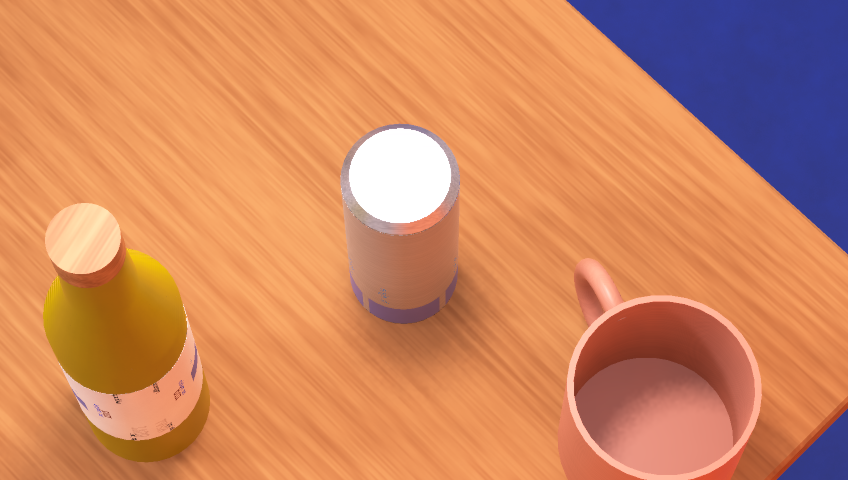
**Question:** Give me the range from the camera to the mug at column 655, row 388.
[a] 46.1 inches [b] 29.6 inches
**Answer:** [a] 46.1 inches

**Question:** For my depth test, please say which of the bottle at column 122, row 338 and point column 291, row 42 is the farther object.
[a] the bottle at column 122, row 338 [b] point column 291, row 42
**Answer:** [b] point column 291, row 42

**Question:** Which is closer to where the photo was taken from, point column 387, row 183 or point column 126, row 41?
[a] point column 126, row 41 [b] point column 387, row 183
**Answer:** [b] point column 387, row 183

**Question:** depth from camera for the can at column 401, row 222
[a] 22.3 inches [b] 41.9 inches
**Answer:** [b] 41.9 inches

**Question:** How far does the camera sit from point column 446, row 160?
[a] 42.2 inches [b] 64.7 inches [c] 99.0 inches
**Answer:** [a] 42.2 inches

**Question:** So how far away from us is point column 629, row 403 in this picture?
[a] 91.7 inches [b] 46.0 inches
**Answer:** [b] 46.0 inches

**Question:** I want to know how far point column 442, row 235 is from the camera.
[a] 68.6 inches [b] 42.9 inches
**Answer:** [b] 42.9 inches

**Question:** distance from camera to point column 101, row 417?
[a] 93.4 inches [b] 201.2 inches [c] 433.6 inches [d] 43.3 inches
**Answer:** [d] 43.3 inches

